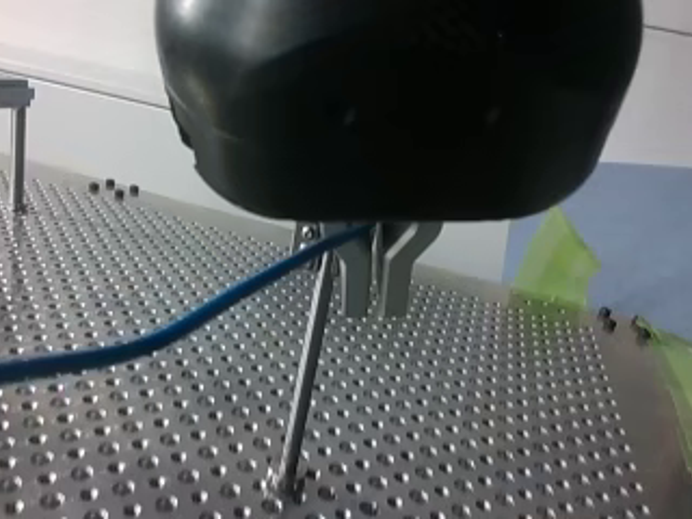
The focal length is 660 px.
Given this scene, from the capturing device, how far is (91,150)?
121.7 cm

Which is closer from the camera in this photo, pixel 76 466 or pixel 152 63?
pixel 76 466

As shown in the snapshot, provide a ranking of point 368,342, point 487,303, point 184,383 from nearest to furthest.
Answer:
1. point 184,383
2. point 368,342
3. point 487,303

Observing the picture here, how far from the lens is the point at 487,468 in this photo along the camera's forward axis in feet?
1.120

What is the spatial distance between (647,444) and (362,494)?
20.4 cm

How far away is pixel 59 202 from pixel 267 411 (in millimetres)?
379

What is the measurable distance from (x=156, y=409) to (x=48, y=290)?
158mm

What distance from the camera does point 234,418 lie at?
338 millimetres

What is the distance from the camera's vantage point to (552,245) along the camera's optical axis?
64.5 cm

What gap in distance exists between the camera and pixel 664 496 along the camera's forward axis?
35.4 centimetres

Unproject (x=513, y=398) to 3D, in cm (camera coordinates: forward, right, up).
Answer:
(42.4, 10.8, -9.0)

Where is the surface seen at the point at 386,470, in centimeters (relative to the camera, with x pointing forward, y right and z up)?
(32.2, 2.0, -10.4)

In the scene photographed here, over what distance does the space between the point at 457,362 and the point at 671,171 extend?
2.332 feet

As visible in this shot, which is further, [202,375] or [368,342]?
[368,342]

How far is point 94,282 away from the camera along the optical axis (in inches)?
18.35

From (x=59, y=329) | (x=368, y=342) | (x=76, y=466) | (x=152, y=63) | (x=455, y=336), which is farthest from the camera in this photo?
(x=152, y=63)

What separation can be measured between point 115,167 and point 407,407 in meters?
0.982

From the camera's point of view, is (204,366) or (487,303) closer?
(204,366)

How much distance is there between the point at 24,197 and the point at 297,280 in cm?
27.8

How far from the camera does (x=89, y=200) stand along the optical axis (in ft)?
2.136

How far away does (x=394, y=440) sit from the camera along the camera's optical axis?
351 millimetres

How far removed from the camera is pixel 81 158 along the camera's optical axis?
48.40 inches

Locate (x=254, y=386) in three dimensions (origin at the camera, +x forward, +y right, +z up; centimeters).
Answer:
(37.4, -5.3, -7.3)
